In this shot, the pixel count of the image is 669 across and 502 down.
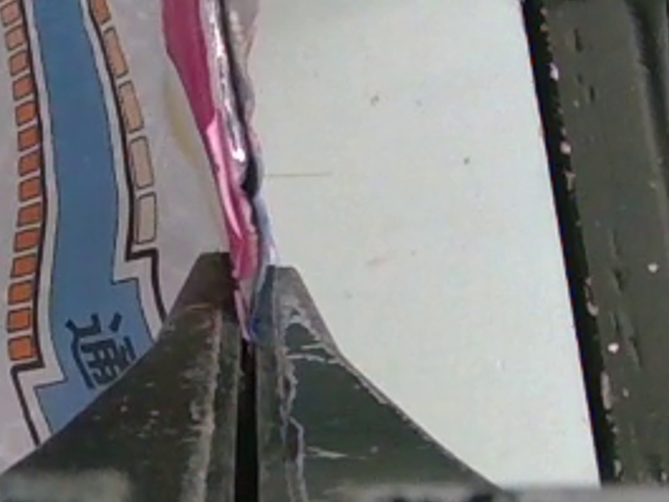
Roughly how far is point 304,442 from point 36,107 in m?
0.10

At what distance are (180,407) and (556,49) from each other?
1.300 ft

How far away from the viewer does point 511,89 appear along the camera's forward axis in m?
0.46

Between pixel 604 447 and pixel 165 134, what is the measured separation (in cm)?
33.8

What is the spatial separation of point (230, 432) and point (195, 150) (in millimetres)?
60

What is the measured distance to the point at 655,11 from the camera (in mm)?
476

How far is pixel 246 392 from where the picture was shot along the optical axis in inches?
4.11

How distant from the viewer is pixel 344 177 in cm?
43.3

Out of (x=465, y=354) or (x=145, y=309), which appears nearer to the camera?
(x=145, y=309)

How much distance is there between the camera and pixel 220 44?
0.13 m

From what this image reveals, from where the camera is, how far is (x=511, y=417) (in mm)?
440

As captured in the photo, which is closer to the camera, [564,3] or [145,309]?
[145,309]

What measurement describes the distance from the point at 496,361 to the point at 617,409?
5.4 cm

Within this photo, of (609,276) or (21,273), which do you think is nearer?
(21,273)

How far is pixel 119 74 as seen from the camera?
0.527 feet

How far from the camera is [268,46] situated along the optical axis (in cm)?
43.0

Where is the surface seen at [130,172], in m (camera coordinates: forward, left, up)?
(0.160, 0.031, 0.012)

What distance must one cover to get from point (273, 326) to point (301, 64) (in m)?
0.33

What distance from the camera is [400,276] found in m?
0.43

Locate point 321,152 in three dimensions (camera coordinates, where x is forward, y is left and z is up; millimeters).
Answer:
(432, 6, 40)

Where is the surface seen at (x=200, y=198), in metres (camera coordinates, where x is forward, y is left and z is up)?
(0.146, 0.018, 0.007)
